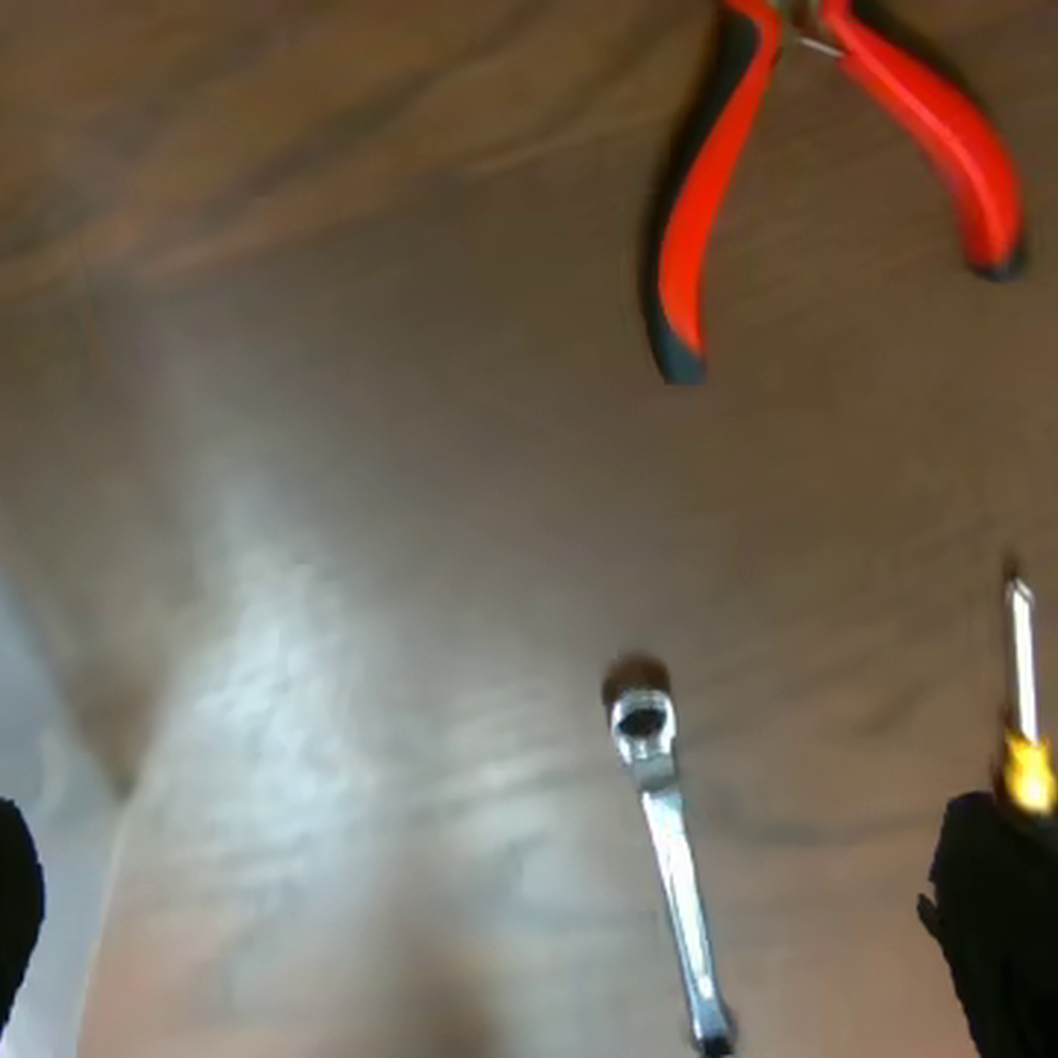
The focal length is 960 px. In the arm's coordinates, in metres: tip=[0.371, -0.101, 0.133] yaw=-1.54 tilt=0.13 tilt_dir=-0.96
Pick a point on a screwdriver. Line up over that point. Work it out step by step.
Screwdriver: pixel (1027, 706)
Where the gripper would land: (404, 461)
Offset right in the image ≈ 0.177 m
Offset up in the image ≈ -0.077 m
Image right, in the arm's axes = (cos(yaw), sin(yaw)) = (cos(-1.54), sin(-1.54)) = (0.031, -1.000)
Image up, in the arm's axes = (-sin(yaw), cos(yaw)) = (1.000, 0.031)
Move = offset right · image right + offset up · image up = 0.177 · (0.031, -1.000) + (-0.077) · (1.000, 0.031) = (-0.072, -0.179) m
Target = tip + move = (0.371, -0.101) + (-0.072, -0.179) = (0.299, -0.280) m
Distance to move = √((-0.072)² + (-0.179)²) = 0.193 m
Lined up to begin with (within 0.02 m)? 0.193 ≥ 0.02, so no
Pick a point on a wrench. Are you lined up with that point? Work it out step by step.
Wrench: pixel (674, 856)
Where the gripper would land: (404, 461)
Offset right in the image ≈ 0.078 m
Offset up in the image ≈ -0.125 m
Image right, in the arm's axes = (cos(yaw), sin(yaw)) = (cos(-1.54), sin(-1.54)) = (0.031, -1.000)
Image up, in the arm's axes = (-sin(yaw), cos(yaw)) = (1.000, 0.031)
Move = offset right · image right + offset up · image up = 0.078 · (0.031, -1.000) + (-0.125) · (1.000, 0.031) = (-0.123, -0.082) m
Target = tip + move = (0.371, -0.101) + (-0.123, -0.082) = (0.248, -0.183) m
Distance to move = √((-0.123)² + (-0.082)²) = 0.148 m
Lined up (within 0.02 m)? 0.148 ≥ 0.02, so no
